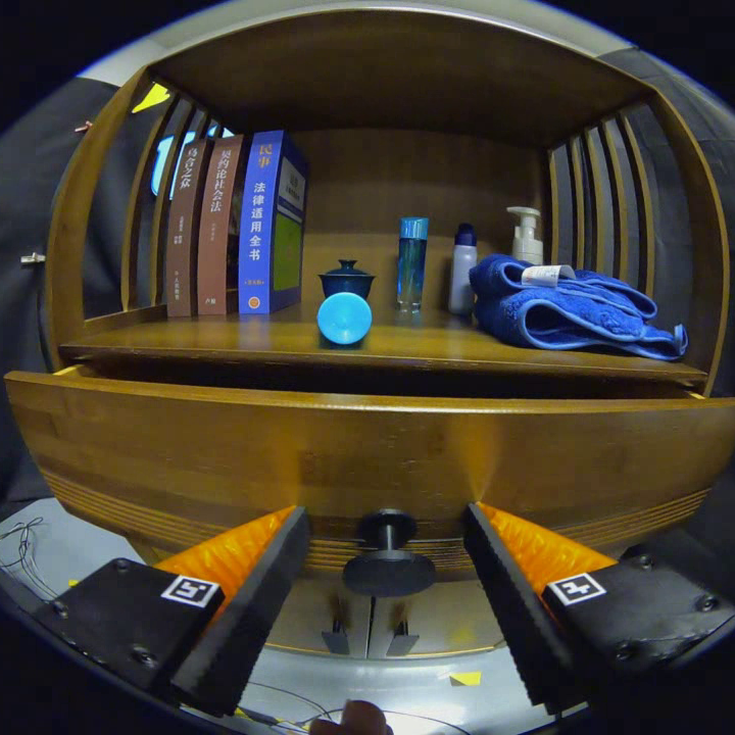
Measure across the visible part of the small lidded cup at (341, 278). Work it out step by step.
Physical size ≈ 6.7 cm
Endpoints: (318, 277), (372, 280)
Size in pixels = √((372 − 318)² + (280 − 277)²) = 54 px
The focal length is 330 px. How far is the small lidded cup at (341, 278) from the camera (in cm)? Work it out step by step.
Distance from the camera = focal length × physical size / size in pixels = 330 × 6.7 / 54 = 40.9 cm
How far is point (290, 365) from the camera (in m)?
0.179
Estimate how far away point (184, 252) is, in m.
0.299
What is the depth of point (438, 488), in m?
0.131
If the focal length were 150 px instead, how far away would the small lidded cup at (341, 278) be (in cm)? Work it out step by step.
Distance from the camera = focal length × physical size / size in pixels = 150 × 6.7 / 54 = 18.6 cm
